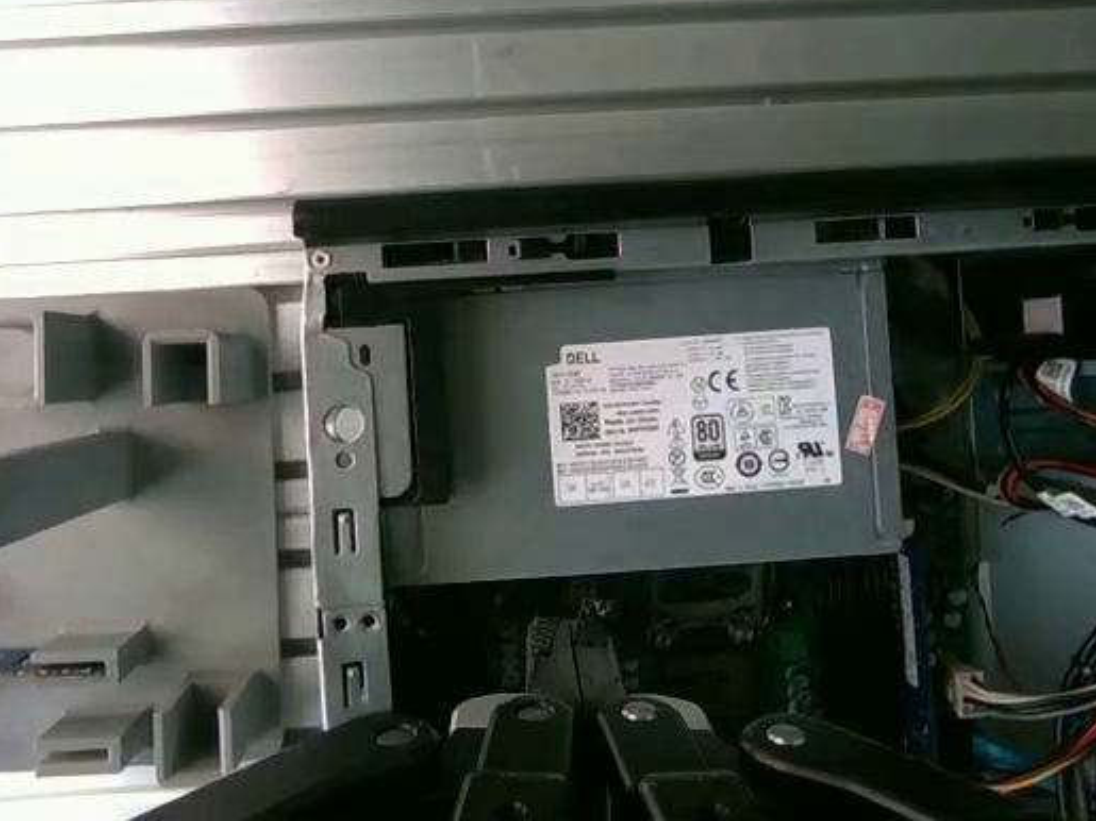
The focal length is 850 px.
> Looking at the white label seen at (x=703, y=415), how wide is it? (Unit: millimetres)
41 millimetres
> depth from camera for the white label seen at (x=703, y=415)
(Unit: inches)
8.9 inches
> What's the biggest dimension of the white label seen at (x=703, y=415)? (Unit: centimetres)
7.7 centimetres
